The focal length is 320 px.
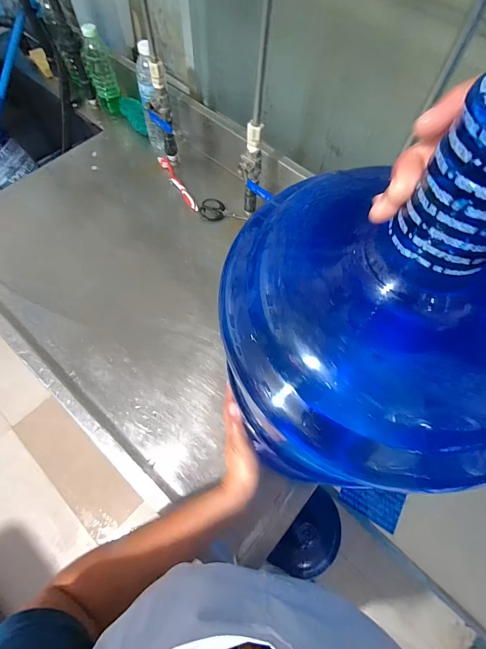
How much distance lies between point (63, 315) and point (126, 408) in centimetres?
23.6

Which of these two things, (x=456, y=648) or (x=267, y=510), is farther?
(x=456, y=648)

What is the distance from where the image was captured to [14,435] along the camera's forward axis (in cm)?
133.8

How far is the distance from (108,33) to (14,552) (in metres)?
1.80

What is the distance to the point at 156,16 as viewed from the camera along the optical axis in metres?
0.79

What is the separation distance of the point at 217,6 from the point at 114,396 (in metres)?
0.77

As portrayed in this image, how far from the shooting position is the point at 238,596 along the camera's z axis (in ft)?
0.84

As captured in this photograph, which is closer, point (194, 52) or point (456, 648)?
point (194, 52)

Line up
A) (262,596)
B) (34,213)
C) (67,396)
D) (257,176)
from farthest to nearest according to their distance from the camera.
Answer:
(34,213)
(257,176)
(67,396)
(262,596)

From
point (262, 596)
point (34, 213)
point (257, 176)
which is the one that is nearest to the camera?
point (262, 596)

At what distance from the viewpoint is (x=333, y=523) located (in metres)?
0.92

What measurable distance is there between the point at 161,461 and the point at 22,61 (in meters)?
1.22

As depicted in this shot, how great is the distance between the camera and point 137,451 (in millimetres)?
510

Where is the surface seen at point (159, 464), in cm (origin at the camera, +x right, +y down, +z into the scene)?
(-13.2, 22.1, 50.9)

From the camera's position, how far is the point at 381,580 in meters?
1.18

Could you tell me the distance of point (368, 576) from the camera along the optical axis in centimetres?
118.4

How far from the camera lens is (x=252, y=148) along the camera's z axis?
1.910 feet

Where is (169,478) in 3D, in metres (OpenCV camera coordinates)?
(-0.114, 0.238, 0.500)

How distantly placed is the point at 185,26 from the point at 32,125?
792mm

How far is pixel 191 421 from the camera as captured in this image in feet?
1.79

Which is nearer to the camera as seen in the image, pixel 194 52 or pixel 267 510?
pixel 267 510

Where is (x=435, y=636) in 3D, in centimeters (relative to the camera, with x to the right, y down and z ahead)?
(65.9, 106.6, 110.3)

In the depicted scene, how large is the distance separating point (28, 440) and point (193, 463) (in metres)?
1.20
